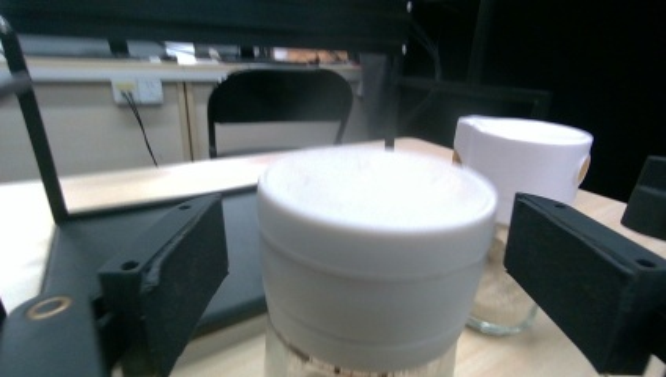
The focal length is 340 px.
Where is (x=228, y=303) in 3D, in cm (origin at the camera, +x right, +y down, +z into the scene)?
(-7.6, 8.4, 24.9)

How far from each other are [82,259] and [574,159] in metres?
0.355

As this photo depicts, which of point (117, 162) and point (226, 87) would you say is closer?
point (226, 87)

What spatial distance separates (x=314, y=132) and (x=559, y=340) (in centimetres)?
160.2

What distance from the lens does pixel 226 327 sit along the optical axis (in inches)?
9.61

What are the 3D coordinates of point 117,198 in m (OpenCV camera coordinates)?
(-0.261, 0.011, 0.410)

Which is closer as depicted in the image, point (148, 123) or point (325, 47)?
point (325, 47)

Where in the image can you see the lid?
(377,228)

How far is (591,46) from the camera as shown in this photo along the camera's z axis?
102.3 cm

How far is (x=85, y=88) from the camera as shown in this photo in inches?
48.81

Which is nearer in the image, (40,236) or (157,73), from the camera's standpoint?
(40,236)

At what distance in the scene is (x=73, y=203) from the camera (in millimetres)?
394

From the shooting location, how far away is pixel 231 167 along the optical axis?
1.794 ft

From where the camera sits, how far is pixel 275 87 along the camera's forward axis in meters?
1.001

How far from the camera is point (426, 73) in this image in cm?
158.2

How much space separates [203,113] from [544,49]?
1335 millimetres

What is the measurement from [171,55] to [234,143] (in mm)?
486

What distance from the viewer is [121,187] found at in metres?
0.440
